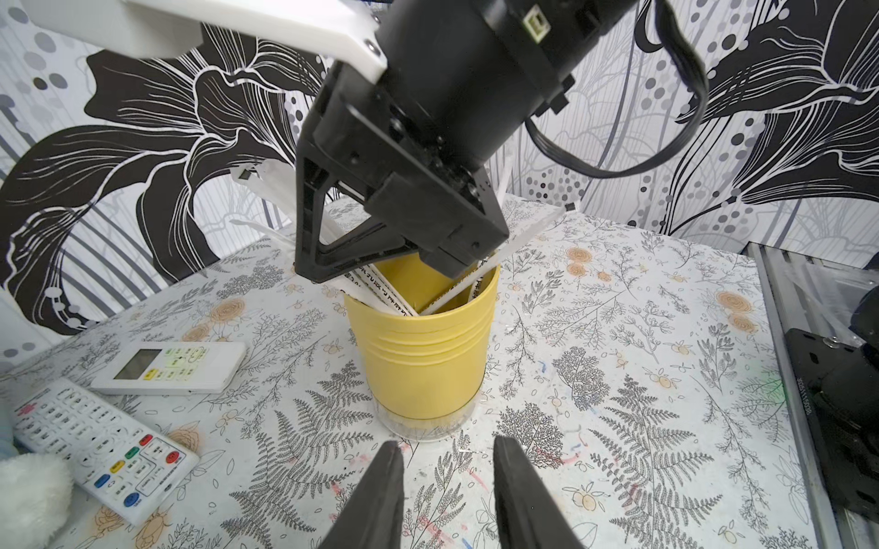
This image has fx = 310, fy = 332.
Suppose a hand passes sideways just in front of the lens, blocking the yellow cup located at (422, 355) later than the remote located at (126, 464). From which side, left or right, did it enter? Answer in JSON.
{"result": "left"}

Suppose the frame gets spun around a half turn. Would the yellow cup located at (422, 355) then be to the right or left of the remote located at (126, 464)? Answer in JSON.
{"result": "left"}

